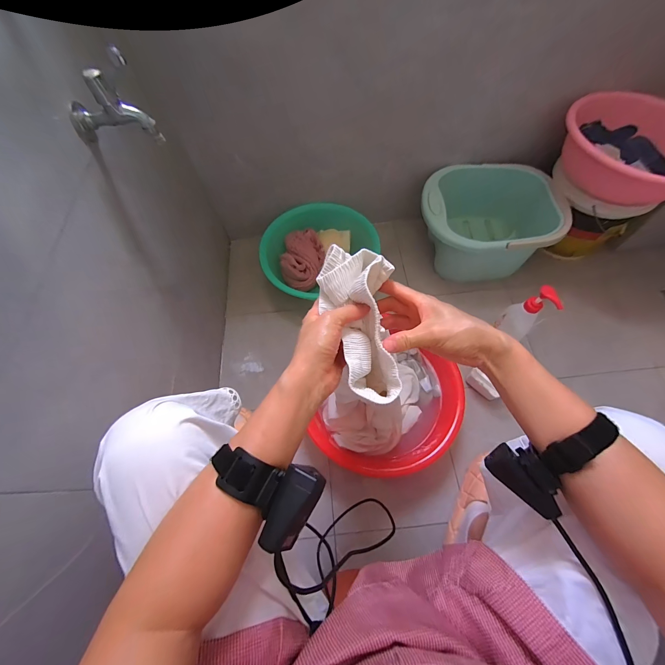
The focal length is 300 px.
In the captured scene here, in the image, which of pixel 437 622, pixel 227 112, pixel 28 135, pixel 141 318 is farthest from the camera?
pixel 227 112

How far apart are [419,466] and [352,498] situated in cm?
20.4

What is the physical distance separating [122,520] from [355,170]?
0.981m

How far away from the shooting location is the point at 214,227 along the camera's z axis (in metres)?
0.907

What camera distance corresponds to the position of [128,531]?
0.276 meters

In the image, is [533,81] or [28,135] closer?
[28,135]

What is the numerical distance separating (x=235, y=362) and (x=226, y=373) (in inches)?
1.71

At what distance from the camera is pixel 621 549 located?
0.248 meters

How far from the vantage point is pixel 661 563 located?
22.8 centimetres

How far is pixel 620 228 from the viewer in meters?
0.891

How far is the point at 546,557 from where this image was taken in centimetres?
31.7

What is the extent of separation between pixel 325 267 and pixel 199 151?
64.8 cm

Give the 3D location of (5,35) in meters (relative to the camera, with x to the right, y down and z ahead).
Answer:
(-0.373, -0.339, 0.342)

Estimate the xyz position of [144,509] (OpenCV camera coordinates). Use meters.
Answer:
(-0.174, 0.164, 0.278)

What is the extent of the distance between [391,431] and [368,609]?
13.52 inches

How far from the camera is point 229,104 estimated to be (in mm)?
746

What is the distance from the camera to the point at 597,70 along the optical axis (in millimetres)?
749

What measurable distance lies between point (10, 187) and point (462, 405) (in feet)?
2.626

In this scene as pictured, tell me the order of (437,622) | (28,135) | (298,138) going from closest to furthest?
(437,622)
(28,135)
(298,138)

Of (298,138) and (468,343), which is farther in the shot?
(298,138)

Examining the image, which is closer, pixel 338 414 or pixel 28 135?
pixel 28 135

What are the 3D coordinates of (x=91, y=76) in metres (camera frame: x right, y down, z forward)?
(-0.313, -0.332, 0.389)

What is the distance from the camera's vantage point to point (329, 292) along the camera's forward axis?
364mm
